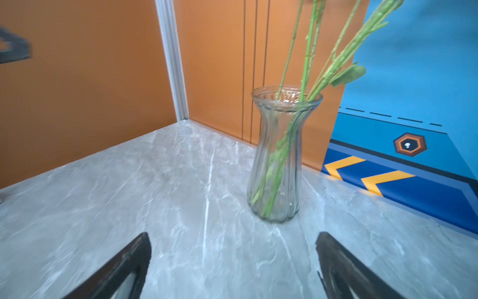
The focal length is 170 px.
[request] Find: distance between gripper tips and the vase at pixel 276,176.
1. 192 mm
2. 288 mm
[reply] 1
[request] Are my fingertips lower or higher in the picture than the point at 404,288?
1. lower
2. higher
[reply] 2
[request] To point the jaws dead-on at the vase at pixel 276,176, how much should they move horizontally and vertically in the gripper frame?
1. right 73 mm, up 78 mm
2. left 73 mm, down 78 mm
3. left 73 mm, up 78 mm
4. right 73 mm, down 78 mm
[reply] 4
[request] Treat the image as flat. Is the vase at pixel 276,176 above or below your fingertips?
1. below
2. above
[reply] 2
